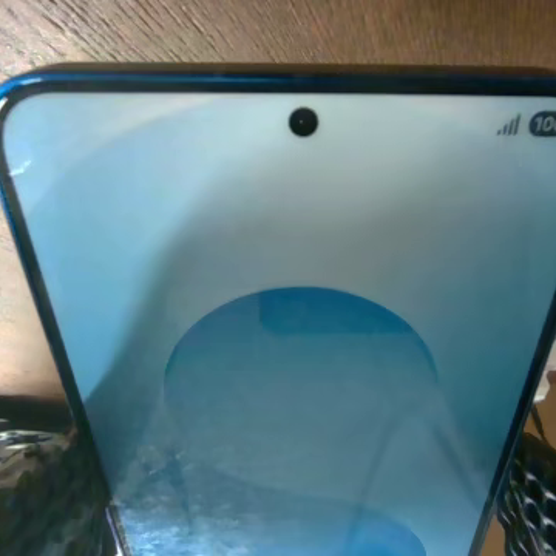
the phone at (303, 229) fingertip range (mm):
49
